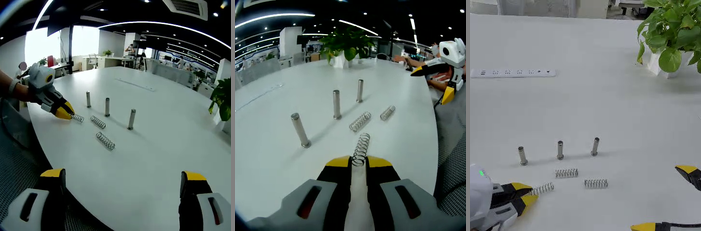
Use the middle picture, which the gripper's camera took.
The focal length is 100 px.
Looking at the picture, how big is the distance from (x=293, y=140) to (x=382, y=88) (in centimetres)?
33.2

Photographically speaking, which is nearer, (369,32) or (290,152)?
(290,152)

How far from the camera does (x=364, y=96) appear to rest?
294mm

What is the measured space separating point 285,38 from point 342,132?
16.596 ft

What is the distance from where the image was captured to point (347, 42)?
481 millimetres

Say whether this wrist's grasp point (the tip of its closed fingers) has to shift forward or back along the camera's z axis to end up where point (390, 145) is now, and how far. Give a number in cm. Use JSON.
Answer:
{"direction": "forward", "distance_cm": 3.8}

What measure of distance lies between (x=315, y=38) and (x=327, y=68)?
5673 millimetres

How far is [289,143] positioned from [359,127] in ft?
0.431

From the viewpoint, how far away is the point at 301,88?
13.28 inches

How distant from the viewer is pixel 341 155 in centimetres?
13.9

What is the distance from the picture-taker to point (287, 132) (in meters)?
0.167

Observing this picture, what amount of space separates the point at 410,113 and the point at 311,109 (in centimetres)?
24.6

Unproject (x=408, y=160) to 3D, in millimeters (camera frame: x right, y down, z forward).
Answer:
(87, 71, 127)

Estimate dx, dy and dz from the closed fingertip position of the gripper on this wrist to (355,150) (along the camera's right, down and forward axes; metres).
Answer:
(-0.003, -0.003, 0.029)

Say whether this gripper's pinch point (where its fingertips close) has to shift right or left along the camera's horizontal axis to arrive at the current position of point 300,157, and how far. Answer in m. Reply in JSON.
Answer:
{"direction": "left", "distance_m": 0.084}

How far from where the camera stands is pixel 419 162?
122mm

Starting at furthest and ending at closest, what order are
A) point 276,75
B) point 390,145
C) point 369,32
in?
point 369,32, point 276,75, point 390,145

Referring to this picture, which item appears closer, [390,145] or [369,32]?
[390,145]

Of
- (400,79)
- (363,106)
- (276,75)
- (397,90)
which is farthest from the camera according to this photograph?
(276,75)

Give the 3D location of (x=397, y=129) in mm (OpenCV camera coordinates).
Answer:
(91, 28, 183)

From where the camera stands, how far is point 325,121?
0.196 meters

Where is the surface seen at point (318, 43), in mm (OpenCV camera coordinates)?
(-1878, -4029, 4509)

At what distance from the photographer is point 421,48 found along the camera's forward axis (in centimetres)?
347.9

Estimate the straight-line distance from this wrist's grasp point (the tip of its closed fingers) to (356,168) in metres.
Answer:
0.019

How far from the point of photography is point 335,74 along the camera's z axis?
0.483 metres

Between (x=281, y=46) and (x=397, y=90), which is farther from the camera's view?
(x=281, y=46)

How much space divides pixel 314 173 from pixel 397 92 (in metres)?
0.354
